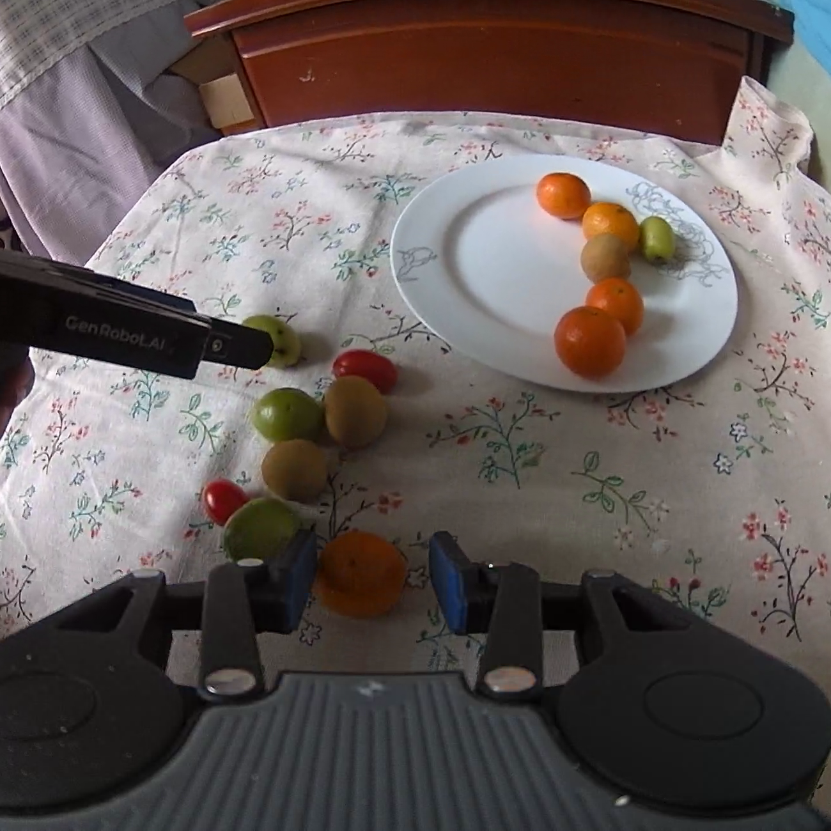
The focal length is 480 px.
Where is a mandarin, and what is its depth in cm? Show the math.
Location: (360, 573)
Edge pixels: (350, 618), (371, 533)
Size in the image = √((371 - 350)² + (618 - 533)²) = 88 px
True size ≈ 3.2 cm
Distance from the camera = focal length · true size / size in the image = 480 · 3.2 / 88 = 17.5 cm
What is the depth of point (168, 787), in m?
0.037
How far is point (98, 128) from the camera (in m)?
0.450
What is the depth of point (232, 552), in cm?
17.7
